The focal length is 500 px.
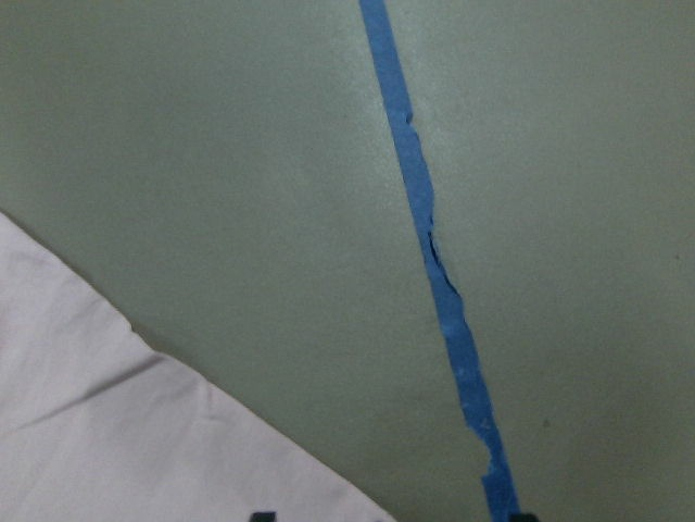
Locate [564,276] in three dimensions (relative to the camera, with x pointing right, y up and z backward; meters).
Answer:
(0.077, -0.006, -0.180)

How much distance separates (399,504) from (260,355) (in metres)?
0.070

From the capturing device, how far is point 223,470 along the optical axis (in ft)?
0.580

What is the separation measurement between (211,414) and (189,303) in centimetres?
4.2

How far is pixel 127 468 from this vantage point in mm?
180

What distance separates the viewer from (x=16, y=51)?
21.9 cm

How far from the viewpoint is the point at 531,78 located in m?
0.195

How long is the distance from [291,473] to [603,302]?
12.4 cm

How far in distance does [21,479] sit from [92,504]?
29 millimetres

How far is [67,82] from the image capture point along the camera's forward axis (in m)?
0.213

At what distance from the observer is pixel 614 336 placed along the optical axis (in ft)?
0.572

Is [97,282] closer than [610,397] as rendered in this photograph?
No

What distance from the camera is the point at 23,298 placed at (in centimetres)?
19.3

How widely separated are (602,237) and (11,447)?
0.229 metres

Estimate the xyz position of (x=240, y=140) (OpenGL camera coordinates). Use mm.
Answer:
(-43, 47, -201)

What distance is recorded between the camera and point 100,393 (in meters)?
0.186

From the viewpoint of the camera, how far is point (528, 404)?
17.3 cm

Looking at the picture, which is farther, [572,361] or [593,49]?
[593,49]

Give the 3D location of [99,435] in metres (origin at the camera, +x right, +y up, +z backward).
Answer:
(-0.091, -0.064, -0.183)

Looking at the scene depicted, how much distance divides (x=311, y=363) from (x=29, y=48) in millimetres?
184

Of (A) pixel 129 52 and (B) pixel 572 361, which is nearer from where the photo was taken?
(B) pixel 572 361
